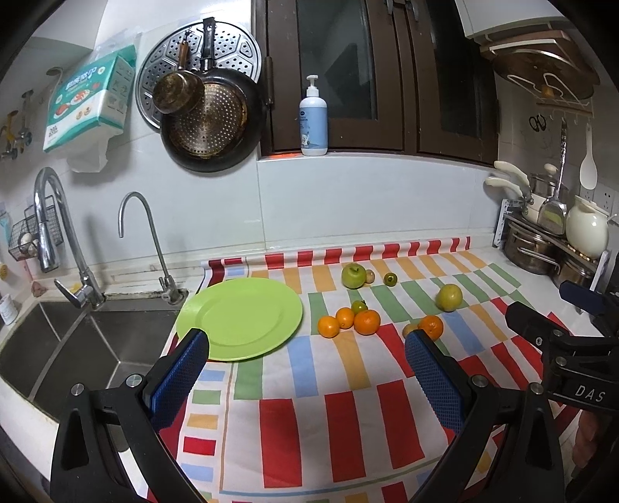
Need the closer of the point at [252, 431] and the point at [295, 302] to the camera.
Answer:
point at [252, 431]
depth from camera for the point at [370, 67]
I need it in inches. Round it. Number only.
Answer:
17
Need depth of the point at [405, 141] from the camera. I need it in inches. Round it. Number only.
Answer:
21
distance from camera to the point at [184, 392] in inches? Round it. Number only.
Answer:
3
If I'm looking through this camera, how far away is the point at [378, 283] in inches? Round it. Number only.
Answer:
19
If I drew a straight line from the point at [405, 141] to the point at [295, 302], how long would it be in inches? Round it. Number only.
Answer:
19
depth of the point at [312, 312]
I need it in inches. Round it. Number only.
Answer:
16
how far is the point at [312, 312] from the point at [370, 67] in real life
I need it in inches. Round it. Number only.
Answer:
24
